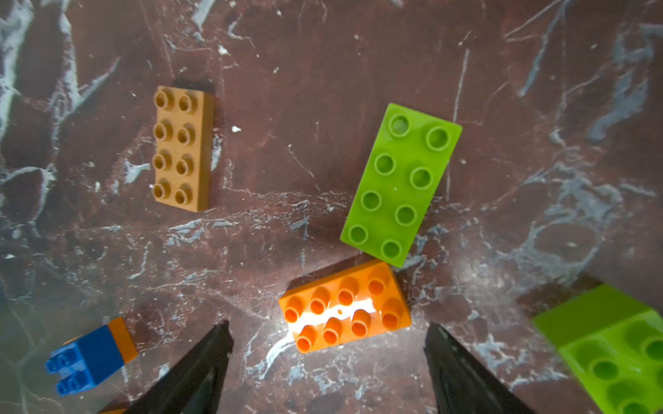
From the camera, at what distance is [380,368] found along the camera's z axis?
13.1cm

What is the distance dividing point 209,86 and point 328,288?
126mm

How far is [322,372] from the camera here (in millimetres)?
141

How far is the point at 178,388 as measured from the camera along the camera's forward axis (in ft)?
0.21

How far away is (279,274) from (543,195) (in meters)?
0.13

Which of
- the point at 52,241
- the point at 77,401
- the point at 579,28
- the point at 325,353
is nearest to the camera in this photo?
the point at 579,28

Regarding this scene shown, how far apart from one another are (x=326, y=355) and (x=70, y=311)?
22.8 cm

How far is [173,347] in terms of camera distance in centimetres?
17.3

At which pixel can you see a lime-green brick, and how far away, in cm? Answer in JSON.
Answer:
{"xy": [402, 184], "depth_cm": 10.3}

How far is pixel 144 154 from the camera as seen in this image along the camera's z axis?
6.08 inches

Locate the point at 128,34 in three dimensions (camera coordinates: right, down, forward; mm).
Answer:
(-123, -98, 145)

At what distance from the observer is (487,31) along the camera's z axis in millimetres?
96

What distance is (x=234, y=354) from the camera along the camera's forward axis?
157 millimetres

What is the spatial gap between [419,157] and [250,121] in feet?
0.30

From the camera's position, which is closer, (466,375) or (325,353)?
(466,375)

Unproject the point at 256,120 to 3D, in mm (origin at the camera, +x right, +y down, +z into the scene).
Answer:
(-39, -43, 129)

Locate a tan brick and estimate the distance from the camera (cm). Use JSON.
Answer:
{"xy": [182, 148], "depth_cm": 13.3}

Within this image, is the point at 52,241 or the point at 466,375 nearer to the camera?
the point at 466,375

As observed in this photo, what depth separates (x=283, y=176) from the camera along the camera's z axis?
13.0 cm
